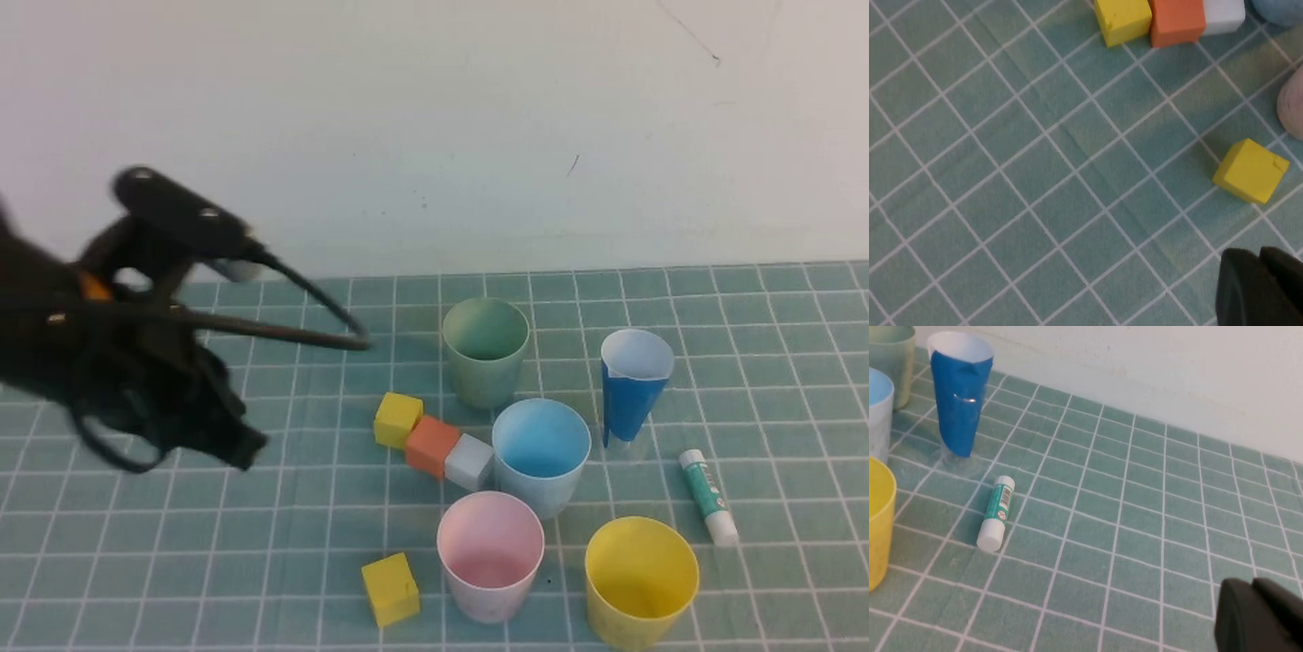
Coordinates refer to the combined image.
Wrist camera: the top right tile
Taking pixel column 1249, row 171 as the reference, pixel column 923, row 176 is farther away by 2.2 inches.
The distance from the camera to pixel column 1069, row 317 is 14.2 inches.
Pixel column 1193, row 220 and the yellow block at column 1251, row 170 are 2.6 inches apart.
